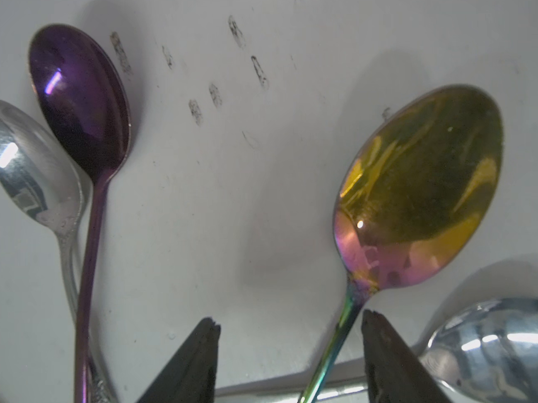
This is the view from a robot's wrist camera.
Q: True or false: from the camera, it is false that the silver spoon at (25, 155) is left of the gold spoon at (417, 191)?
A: false
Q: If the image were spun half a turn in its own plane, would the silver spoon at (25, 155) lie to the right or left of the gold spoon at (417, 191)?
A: right
